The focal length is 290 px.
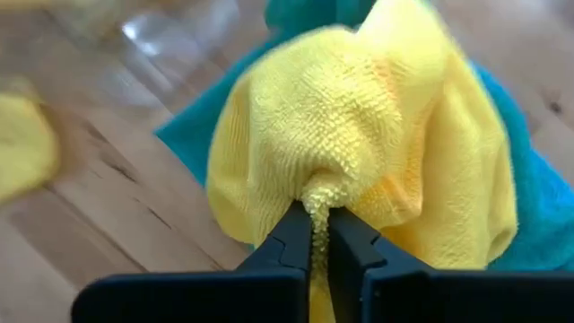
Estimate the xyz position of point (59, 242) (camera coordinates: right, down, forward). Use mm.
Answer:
(-163, 55, 203)

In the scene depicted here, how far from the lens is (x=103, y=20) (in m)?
0.203

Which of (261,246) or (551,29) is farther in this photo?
(551,29)

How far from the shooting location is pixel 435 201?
124 millimetres

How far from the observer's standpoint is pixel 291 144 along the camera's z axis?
0.318 ft

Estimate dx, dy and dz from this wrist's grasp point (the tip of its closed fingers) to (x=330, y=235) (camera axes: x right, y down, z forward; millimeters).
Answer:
(1, 2, -23)

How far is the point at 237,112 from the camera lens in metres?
0.132

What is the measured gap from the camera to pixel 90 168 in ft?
0.666

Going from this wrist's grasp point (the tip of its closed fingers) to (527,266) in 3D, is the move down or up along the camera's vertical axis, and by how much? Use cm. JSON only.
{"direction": "down", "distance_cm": 4.7}

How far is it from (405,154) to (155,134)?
6.32 inches

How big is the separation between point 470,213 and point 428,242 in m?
0.022

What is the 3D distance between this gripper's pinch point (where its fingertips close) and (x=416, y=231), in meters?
0.046

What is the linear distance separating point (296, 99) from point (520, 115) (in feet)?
0.525

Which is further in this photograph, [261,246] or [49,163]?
[49,163]

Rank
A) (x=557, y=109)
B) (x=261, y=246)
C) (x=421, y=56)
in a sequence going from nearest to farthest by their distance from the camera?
(x=261, y=246) → (x=421, y=56) → (x=557, y=109)

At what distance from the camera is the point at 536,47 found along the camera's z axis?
0.197 metres

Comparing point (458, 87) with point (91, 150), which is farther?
point (91, 150)

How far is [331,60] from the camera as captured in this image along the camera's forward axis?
0.105 meters

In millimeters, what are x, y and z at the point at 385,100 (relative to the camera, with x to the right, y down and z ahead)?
(32, -22, 102)

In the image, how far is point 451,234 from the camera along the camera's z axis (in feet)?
0.403

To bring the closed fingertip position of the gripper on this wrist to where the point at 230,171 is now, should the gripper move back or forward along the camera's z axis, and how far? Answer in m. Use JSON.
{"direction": "forward", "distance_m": 0.031}

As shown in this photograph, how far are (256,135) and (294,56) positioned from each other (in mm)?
33

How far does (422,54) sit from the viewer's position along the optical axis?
0.373ft

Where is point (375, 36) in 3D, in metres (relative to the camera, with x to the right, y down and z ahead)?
(0.032, -0.048, 0.111)

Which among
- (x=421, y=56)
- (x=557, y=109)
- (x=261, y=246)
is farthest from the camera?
(x=557, y=109)

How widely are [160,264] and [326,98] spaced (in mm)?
171

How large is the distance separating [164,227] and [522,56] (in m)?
0.270
